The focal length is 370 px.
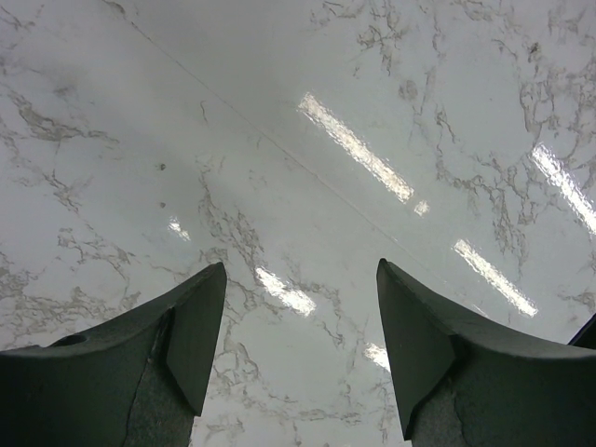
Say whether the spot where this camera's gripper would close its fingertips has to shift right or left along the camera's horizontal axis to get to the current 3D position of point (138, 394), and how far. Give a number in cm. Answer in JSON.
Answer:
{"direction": "left", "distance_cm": 3.2}

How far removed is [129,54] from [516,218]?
11.31 inches

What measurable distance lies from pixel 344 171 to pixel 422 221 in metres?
0.071

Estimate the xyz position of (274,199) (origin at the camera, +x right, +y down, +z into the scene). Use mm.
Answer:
(-19, -16, 234)

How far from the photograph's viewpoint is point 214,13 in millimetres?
198

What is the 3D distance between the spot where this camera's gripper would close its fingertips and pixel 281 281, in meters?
0.104

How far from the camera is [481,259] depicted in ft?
0.936

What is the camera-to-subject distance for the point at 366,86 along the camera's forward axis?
0.228 metres

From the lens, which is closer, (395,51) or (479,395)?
(479,395)

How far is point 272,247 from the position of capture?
0.795 ft

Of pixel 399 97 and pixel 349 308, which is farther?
pixel 349 308

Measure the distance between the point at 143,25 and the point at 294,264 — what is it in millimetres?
164

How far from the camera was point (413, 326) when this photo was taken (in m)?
0.103

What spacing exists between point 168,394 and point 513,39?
28.5 centimetres

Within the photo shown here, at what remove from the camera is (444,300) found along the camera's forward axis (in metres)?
0.104

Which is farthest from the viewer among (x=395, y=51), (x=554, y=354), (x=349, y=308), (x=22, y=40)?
(x=349, y=308)

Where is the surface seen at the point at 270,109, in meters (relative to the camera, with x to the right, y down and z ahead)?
(-0.020, -0.069, 0.218)

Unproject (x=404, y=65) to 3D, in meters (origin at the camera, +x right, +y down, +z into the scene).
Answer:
(0.064, -0.101, 0.230)

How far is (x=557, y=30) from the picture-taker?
0.812ft

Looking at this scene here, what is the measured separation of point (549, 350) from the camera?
64mm

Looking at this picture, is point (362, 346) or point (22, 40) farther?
point (362, 346)

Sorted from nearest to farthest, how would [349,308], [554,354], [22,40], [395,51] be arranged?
[554,354] → [22,40] → [395,51] → [349,308]

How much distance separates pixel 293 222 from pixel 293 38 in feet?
0.363

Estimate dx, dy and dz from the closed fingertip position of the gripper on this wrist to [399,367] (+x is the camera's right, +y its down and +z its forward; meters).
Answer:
(0.033, 0.028, -0.030)

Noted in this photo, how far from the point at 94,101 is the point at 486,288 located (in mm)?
304

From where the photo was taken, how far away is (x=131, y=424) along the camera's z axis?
71mm

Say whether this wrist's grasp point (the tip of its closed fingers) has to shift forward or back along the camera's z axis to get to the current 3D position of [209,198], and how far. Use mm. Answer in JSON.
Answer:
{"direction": "forward", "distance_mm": 75}
